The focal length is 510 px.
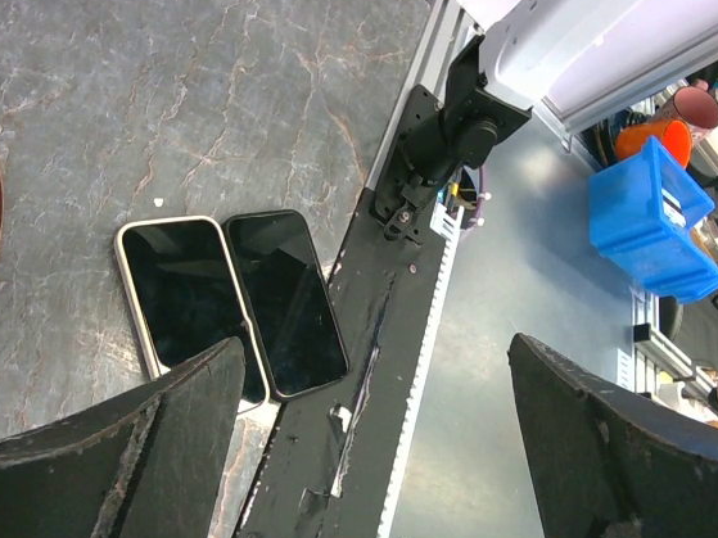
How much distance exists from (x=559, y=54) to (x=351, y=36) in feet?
0.84

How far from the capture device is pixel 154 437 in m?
0.09

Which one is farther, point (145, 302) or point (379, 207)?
point (379, 207)

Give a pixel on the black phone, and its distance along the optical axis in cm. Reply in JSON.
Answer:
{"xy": [284, 298], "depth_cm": 40.2}

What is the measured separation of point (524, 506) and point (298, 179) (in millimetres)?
400

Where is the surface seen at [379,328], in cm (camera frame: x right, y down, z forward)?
(1.9, 5.4, 46.1)

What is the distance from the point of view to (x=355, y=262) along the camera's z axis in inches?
18.44

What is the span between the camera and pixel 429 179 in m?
0.53

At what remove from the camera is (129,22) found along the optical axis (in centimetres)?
40.3

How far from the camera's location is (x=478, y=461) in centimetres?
48.6

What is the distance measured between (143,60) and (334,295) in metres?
0.24

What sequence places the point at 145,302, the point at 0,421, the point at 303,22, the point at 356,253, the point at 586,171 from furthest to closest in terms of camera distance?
the point at 586,171, the point at 303,22, the point at 356,253, the point at 145,302, the point at 0,421

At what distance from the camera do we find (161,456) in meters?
0.10

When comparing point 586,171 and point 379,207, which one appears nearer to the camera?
point 379,207

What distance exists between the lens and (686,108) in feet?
2.57

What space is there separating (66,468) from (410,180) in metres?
0.48

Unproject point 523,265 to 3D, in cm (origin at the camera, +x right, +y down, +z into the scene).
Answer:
(20.7, -0.5, 62.6)

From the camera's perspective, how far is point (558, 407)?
0.10 metres

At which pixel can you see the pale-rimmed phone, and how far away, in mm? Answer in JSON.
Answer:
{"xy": [184, 298], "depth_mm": 356}
